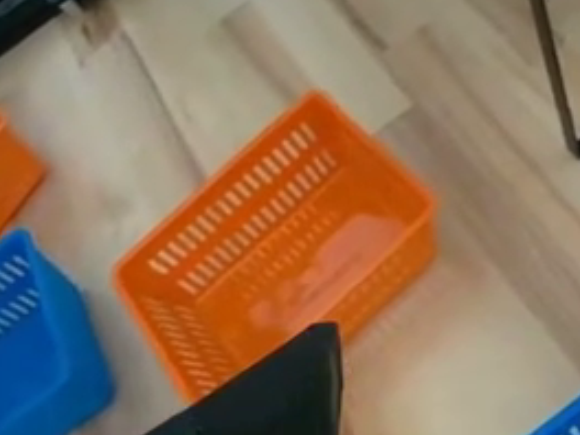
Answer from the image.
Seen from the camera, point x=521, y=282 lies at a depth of 35.8 centimetres.
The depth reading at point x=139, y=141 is 53.8 centimetres.
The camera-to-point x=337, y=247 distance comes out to 41.9 centimetres.
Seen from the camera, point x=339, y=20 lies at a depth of 50.3 centimetres.
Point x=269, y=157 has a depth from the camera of 41.4 centimetres.
